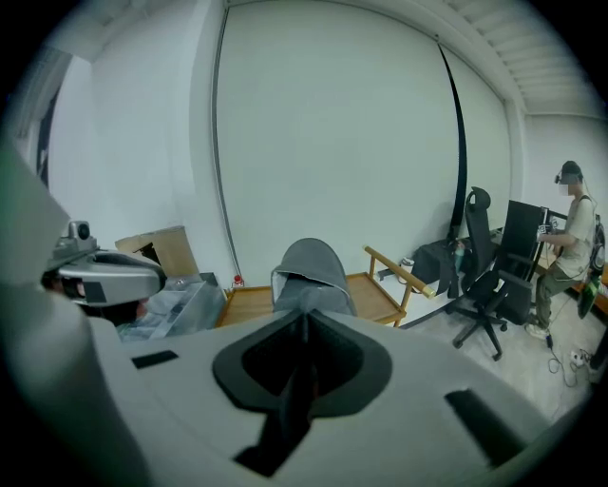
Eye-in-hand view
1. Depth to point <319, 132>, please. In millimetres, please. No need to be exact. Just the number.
599
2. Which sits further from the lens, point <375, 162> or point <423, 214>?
point <423, 214>
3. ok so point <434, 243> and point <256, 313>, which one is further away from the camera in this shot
point <434, 243>
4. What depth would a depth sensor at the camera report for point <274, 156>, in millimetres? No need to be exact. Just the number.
609
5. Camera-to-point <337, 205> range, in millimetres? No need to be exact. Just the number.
733
